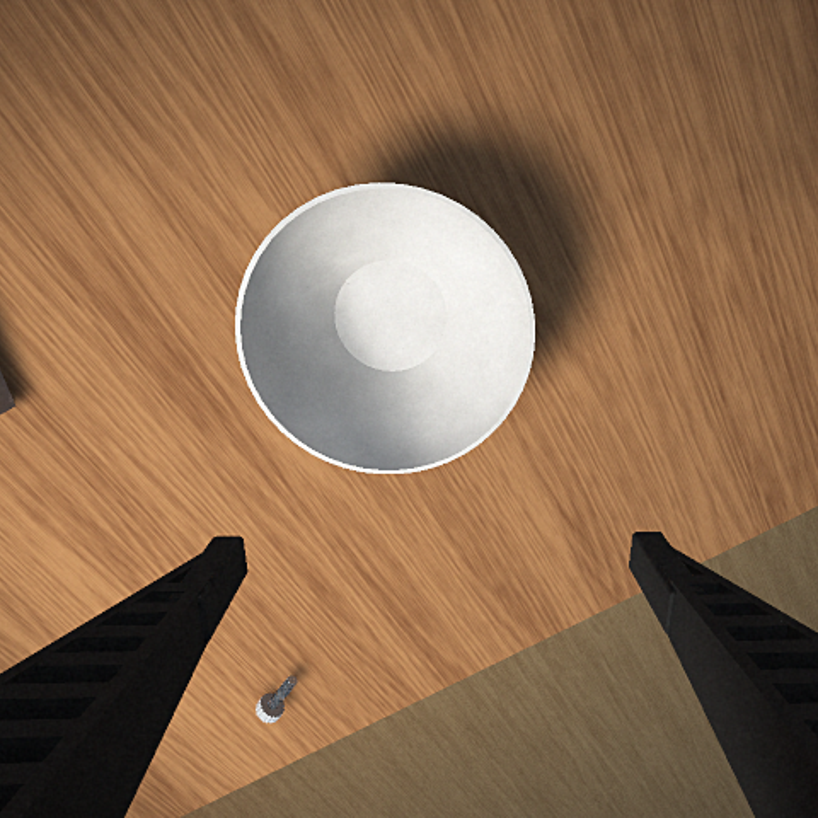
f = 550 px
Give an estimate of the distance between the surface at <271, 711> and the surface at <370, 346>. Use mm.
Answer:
276
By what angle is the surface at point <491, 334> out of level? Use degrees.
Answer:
55
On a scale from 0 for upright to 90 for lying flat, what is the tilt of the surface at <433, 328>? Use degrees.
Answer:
90
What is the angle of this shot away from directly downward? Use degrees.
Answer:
22
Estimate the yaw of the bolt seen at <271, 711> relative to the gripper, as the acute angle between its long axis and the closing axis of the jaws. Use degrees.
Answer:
54
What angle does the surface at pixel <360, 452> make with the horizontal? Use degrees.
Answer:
66
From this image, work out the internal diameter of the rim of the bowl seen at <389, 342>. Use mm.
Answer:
134
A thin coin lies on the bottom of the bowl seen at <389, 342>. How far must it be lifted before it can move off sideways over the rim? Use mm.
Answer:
55
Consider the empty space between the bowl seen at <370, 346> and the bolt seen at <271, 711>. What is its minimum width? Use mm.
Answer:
204
